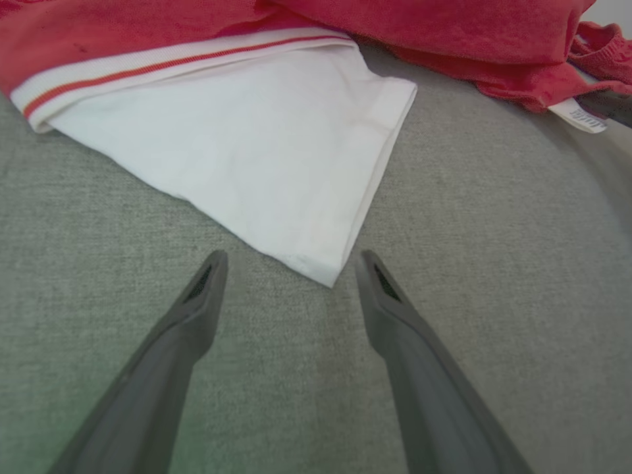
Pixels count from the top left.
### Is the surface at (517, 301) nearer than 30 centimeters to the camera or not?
yes

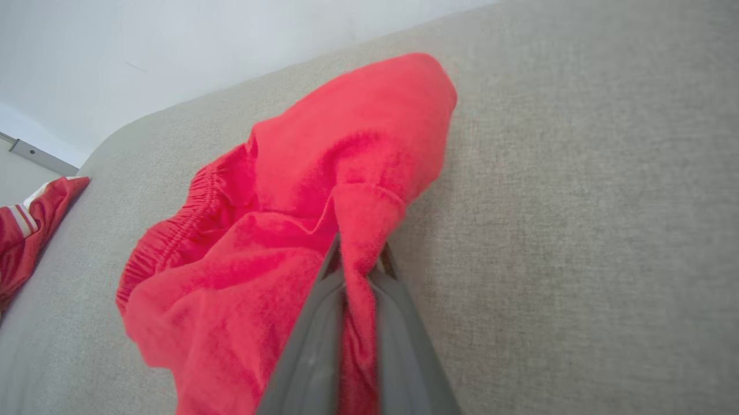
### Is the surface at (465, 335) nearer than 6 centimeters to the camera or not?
no

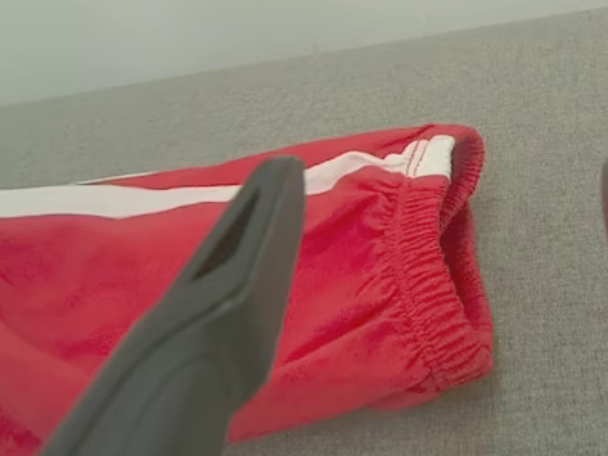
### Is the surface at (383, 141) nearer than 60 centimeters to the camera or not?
yes

